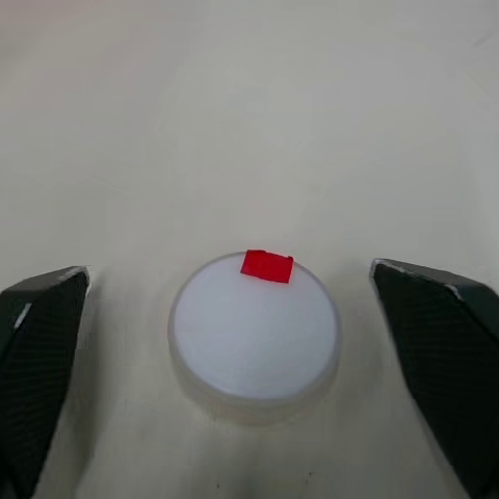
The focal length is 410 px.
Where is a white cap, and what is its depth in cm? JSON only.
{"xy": [256, 335], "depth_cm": 8.5}
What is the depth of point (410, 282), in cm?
8.7
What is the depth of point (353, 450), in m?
0.08
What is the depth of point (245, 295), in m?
0.09
